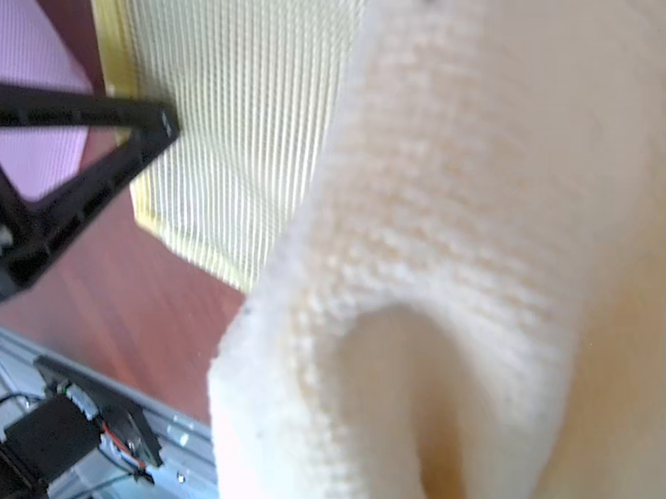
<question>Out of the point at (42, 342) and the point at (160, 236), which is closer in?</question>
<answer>the point at (160, 236)</answer>
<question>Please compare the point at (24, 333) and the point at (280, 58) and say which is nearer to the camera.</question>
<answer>the point at (280, 58)</answer>
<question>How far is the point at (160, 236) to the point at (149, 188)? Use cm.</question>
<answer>approx. 2.5 cm</answer>
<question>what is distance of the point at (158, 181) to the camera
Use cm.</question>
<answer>approx. 22.7 cm</answer>
